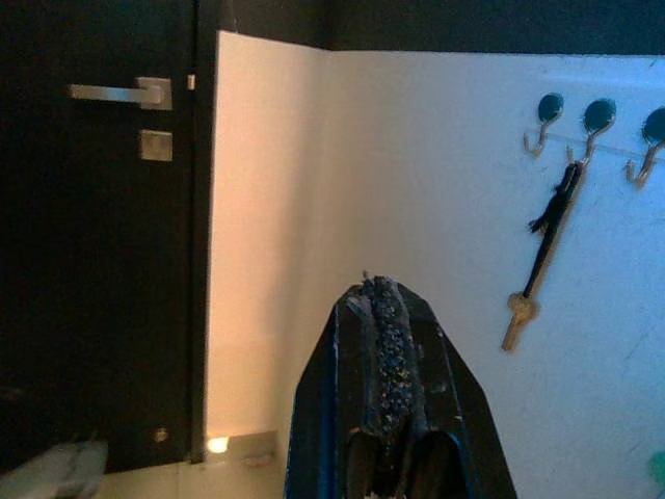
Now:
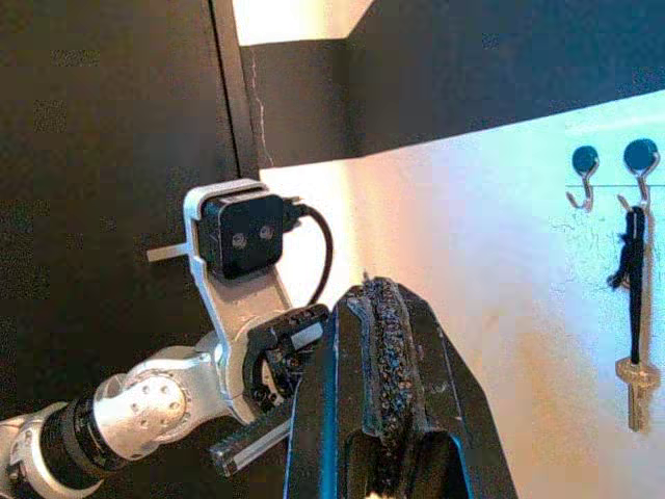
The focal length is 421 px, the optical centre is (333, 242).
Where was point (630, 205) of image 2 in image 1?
[573, 159]
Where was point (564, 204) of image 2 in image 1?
[517, 146]
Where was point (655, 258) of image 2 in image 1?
[574, 212]
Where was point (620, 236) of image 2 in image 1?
[554, 187]
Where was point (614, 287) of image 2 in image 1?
[532, 231]
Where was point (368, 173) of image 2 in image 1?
[334, 71]
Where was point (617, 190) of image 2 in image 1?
[567, 143]
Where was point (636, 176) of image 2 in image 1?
[589, 133]
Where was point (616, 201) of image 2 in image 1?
[563, 153]
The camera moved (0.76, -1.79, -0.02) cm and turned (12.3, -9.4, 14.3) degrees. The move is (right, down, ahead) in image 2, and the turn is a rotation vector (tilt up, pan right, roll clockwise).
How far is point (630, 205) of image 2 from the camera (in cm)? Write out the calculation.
Match in image 1: (573, 159)
Lens distortion: small
With the camera's turn undone = (573, 159) rotated by (-12.3, 9.4, -14.3) degrees = (643, 176)
Parallax in y = 176 - 205 = -29 px
Pixels from centre = 176 - 242 = -66 px
Depth = (focal length * move down - pixels from centre * move ahead) / parallax = (421 * (-1.79) - (-66) * (-0.02)) / (-29) = (-753.59 - 1.32) / (-29) = -754.91 / (-29) = 26.0 cm
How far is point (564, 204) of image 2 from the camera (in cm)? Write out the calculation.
Match in image 1: (517, 146)
Lens distortion: small
With the camera's turn undone = (517, 146) rotated by (-12.3, 9.4, -14.3) degrees = (576, 180)
Parallax in y = 180 - 204 = -24 px
Pixels from centre = 180 - 242 = -62 px
Depth = (focal length * move down - pixels from centre * move ahead) / parallax = (421 * (-1.79) - (-62) * (-0.02)) / (-24) = (-753.59 - 1.24) / (-24) = -754.83 / (-24) = 31.5 cm
